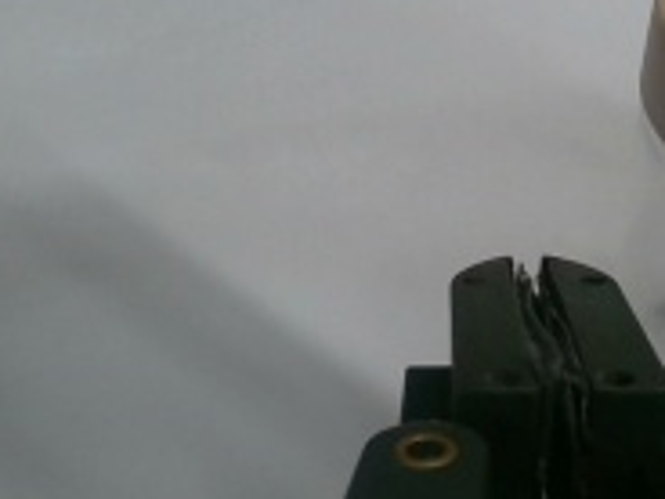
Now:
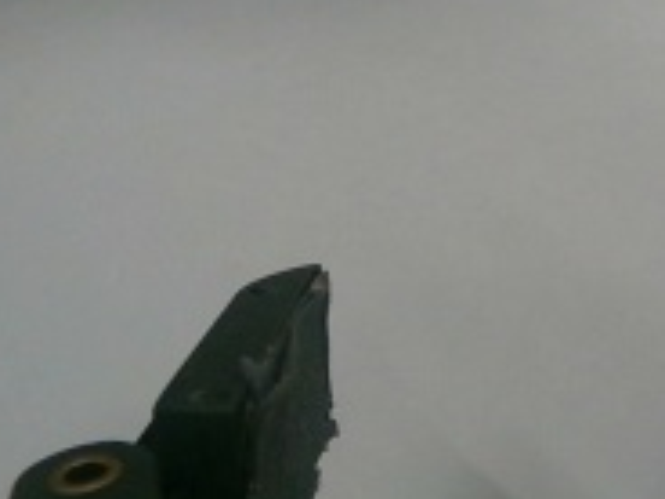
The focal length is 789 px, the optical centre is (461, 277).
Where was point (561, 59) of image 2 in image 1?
[378, 17]
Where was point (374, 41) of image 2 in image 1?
[233, 17]
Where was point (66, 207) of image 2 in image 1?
out of view
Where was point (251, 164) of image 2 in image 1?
[129, 107]
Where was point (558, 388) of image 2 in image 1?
[330, 222]
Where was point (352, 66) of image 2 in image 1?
[213, 36]
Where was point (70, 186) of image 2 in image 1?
out of view
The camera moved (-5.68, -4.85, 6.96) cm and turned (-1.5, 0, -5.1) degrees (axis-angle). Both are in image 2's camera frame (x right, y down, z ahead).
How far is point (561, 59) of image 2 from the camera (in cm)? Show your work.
Match in image 1: (378, 17)
Lens distortion: small
Without the rotation = (378, 17) rotated by (1.5, 0, 5.1) degrees = (402, -13)
Disparity in x = 402 − 561 = -159 px
Pixels from centre = 402 − 461 = -59 px
Depth = (focal length × move right − pixels from centre × move ahead) ÷ disparity = (789 × (-5.68) − (-59) × 6.96) ÷ (-159) = (-4481.52 − (-410.64)) ÷ (-159) = -4070.88 ÷ (-159) = 25.6 cm
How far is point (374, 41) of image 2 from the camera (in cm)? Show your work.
Match in image 1: (233, 17)
Lens distortion: small
Without the rotation = (233, 17) rotated by (1.5, 0, 5.1) degrees = (256, -26)
Disparity in x = 256 − 374 = -118 px
Pixels from centre = 256 − 461 = -205 px
Depth = (focal length × move right − pixels from centre × move ahead) ÷ disparity = (789 × (-5.68) − (-205) × 6.96) ÷ (-118) = (-4481.52 − (-1426.8)) ÷ (-118) = -3054.72 ÷ (-118) = 25.9 cm
